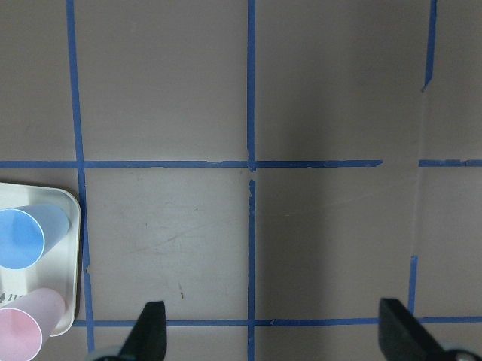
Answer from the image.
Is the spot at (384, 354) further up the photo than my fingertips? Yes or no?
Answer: No.
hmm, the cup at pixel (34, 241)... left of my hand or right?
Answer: Left.
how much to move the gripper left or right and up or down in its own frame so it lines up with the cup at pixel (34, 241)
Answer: Left 30.1 centimetres; down 5.8 centimetres.
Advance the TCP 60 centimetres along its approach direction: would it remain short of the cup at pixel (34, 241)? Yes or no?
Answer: No.
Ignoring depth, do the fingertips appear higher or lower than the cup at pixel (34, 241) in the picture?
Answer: Lower.
